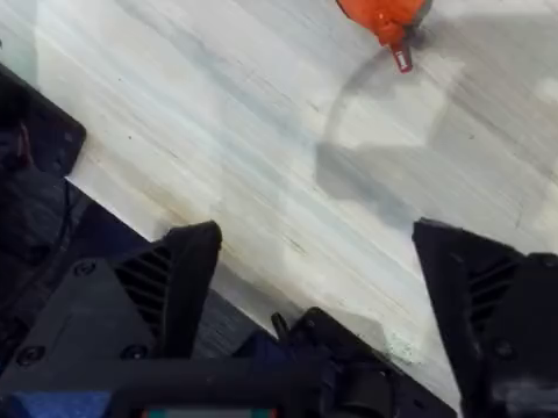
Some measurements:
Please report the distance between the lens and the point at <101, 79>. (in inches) 16.9 inches
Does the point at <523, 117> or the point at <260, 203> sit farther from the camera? the point at <260, 203>
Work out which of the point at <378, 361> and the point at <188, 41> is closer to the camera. the point at <188, 41>
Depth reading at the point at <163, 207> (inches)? 18.3 inches
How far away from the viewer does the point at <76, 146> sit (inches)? 18.1 inches
